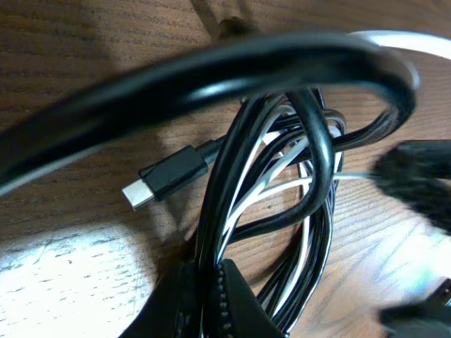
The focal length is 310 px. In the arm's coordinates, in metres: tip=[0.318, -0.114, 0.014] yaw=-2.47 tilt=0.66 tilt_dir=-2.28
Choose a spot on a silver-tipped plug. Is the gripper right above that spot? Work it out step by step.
Silver-tipped plug: at (156, 184)
Going straight down, the gripper lands at: (156, 238)
Gap right in the picture ≈ -0.001 m
Gap up in the picture ≈ 0.023 m
Picture right, in the arm's axes = (cos(yaw), sin(yaw)) = (cos(-2.47), sin(-2.47)) = (-0.783, -0.622)
Picture up, in the arm's axes = (-sin(yaw), cos(yaw)) = (0.622, -0.783)
Move = gap right × picture right + gap up × picture up = -0.001 × (-0.783, -0.622) + 0.023 × (0.622, -0.783) = (0.015, -0.017) m
New position = tip + move = (0.318, -0.114) + (0.015, -0.017) = (0.333, -0.131) m
Distance to move = √(0.015² + (-0.017)²) = 0.023 m
Lined up (within 0.02 m)? 0.023 ≥ 0.02, so no
